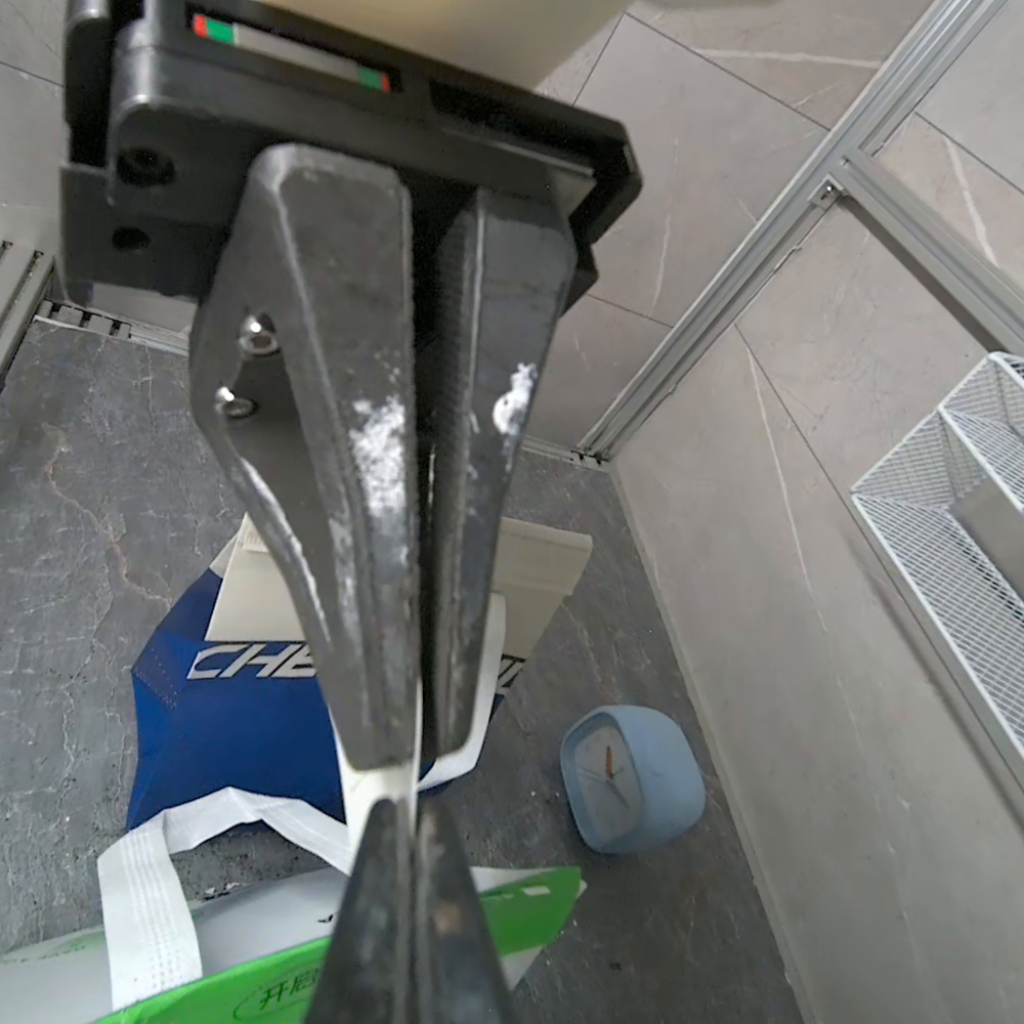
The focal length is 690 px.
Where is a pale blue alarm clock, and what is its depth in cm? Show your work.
Location: (632, 772)
Edges: (567, 795), (694, 756)
Span in the image = √((694 − 567)² + (795 − 756)²) = 133 px
Real span ≈ 10.6 cm
Depth = focal length × real span / span in the image = 690 × 10.6 / 133 = 55.0 cm
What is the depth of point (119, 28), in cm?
8.9
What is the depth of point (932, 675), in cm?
54.5
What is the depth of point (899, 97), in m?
0.666
